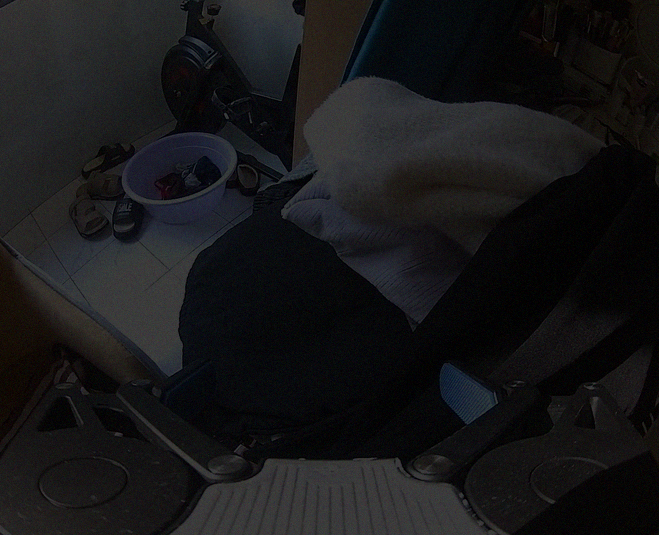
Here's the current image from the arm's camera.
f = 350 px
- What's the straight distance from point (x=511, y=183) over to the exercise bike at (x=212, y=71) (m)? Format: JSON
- {"estimate_m": 1.300}
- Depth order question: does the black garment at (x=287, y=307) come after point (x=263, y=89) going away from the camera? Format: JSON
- {"estimate": false}
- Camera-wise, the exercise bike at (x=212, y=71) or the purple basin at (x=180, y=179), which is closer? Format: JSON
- {"estimate": "exercise bike"}
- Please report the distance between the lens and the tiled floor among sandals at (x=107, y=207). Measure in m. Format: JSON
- {"estimate_m": 1.220}
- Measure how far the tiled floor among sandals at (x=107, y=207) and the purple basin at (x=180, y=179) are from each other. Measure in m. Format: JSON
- {"estimate_m": 0.328}
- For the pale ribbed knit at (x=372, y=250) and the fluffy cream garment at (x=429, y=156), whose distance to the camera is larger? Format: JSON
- {"estimate": "pale ribbed knit"}
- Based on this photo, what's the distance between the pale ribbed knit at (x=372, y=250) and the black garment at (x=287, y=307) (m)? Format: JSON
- {"estimate_m": 0.134}
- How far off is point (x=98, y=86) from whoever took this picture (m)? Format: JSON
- {"estimate_m": 1.171}
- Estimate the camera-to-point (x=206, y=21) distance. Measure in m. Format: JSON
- {"estimate_m": 1.026}
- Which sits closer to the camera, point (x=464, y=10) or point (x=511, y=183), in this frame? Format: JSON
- {"estimate": "point (x=511, y=183)"}
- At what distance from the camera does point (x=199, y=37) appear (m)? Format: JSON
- {"estimate_m": 1.085}
